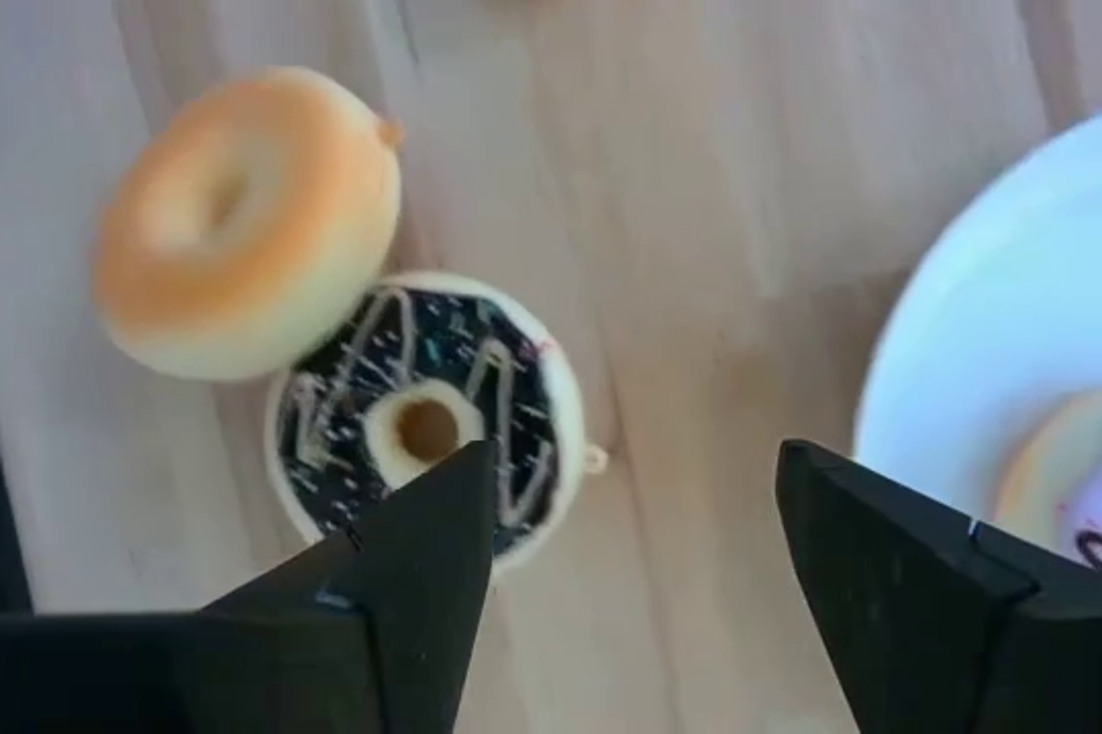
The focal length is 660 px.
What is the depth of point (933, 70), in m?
0.182
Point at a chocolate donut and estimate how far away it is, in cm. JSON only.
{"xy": [427, 418], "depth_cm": 16.8}
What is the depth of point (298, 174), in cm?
14.6
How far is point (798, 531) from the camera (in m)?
0.097
